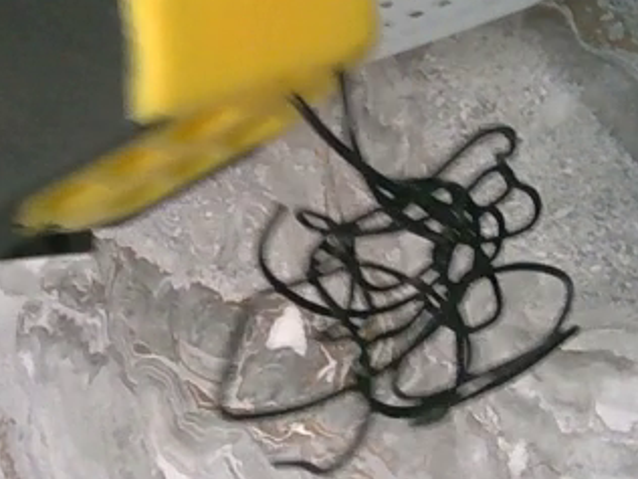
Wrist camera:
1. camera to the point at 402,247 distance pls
Somewhere near 27.5 cm.
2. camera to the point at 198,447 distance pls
Somewhere near 31.6 cm.
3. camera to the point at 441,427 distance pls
Somewhere near 24.5 cm.
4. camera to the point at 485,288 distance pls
Somewhere near 24.8 cm.
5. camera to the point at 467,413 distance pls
Somewhere near 24.0 cm.
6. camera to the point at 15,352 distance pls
Somewhere near 44.6 cm.
